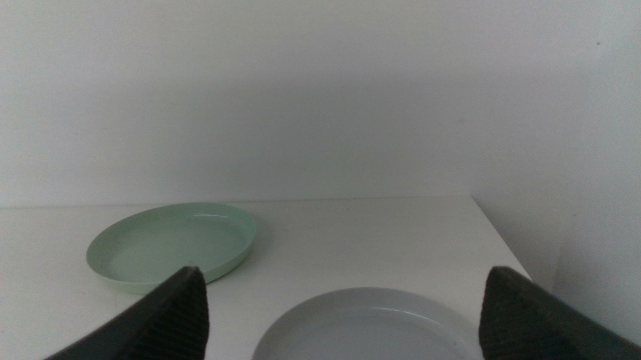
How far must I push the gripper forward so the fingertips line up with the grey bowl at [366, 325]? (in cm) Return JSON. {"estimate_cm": 23}
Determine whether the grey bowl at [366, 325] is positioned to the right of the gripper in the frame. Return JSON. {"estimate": true}
